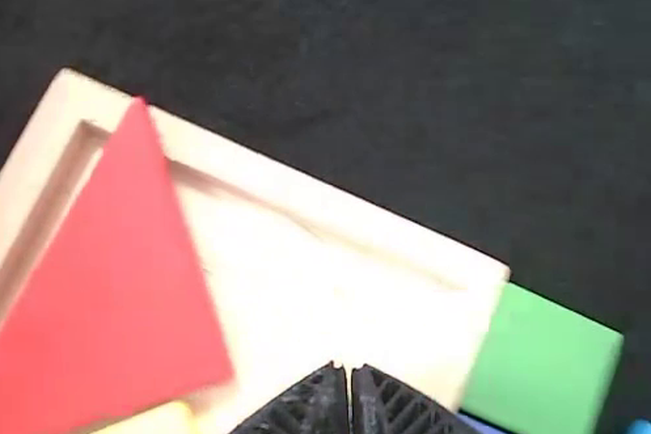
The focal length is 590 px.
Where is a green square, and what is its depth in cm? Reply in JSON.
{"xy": [545, 362], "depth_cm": 15.4}
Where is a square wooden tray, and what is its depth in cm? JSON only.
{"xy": [321, 277], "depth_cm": 15.3}
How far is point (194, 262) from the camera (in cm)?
14.0
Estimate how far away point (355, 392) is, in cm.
12.6
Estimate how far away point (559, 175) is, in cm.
17.0
